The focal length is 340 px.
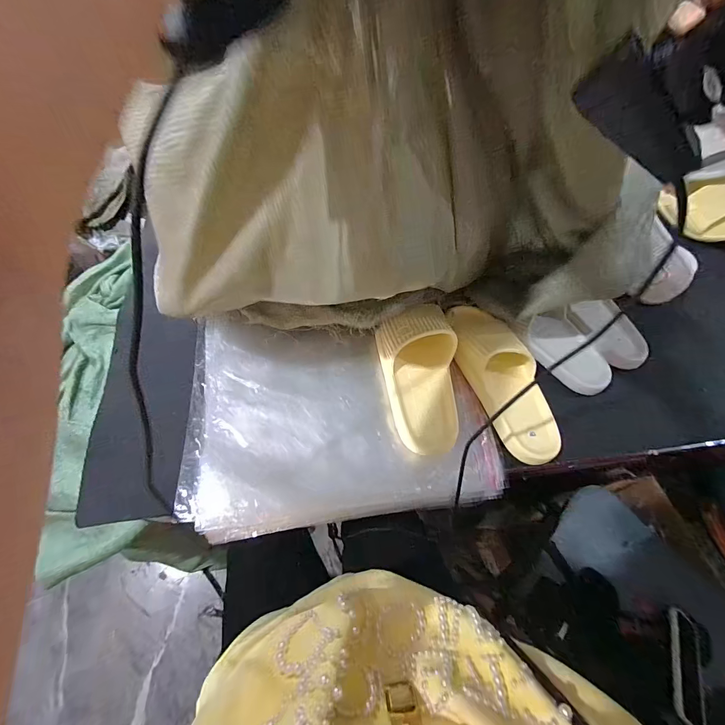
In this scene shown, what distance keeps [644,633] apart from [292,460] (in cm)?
75.0

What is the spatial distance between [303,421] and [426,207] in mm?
303

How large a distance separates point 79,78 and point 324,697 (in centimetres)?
28.9

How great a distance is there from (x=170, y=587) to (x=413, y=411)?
3.412 feet

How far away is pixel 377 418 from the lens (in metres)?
0.477

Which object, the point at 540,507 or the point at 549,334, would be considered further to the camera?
the point at 540,507

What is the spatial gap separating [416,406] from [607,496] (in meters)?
0.635

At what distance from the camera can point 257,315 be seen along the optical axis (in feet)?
1.617

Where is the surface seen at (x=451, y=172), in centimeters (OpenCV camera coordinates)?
(8.6, -18.2, 32.7)

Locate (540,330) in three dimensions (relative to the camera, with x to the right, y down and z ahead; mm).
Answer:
(308, -56, 590)

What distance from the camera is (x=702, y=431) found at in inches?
24.76

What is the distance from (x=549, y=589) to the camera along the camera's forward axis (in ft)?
2.182

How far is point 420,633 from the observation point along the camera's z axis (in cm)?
24.6

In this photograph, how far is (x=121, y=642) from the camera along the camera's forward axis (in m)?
0.966

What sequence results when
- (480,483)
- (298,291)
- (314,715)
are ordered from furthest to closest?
(480,483) → (298,291) → (314,715)

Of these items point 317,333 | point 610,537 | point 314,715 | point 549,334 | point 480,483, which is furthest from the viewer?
point 610,537

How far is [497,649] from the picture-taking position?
214 mm

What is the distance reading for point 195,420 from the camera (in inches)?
17.23

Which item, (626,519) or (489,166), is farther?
(626,519)

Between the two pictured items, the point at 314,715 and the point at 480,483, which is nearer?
the point at 314,715

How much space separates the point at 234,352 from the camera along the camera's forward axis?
499 millimetres

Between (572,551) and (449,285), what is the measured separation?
64.8cm

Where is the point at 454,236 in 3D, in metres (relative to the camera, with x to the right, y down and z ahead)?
(0.103, -0.142, 0.383)
